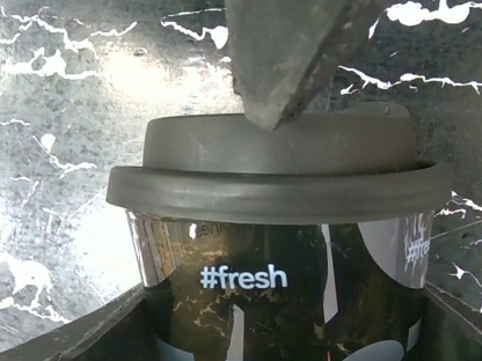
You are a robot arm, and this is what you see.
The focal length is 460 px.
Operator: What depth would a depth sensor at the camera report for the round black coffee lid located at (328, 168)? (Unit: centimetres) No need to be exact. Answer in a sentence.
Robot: The camera sees the round black coffee lid located at (328, 168) at a depth of 8 cm.
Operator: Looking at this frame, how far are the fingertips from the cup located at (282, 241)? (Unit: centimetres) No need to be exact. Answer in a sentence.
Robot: The cup located at (282, 241) sits 6 cm from the gripper's fingertips.
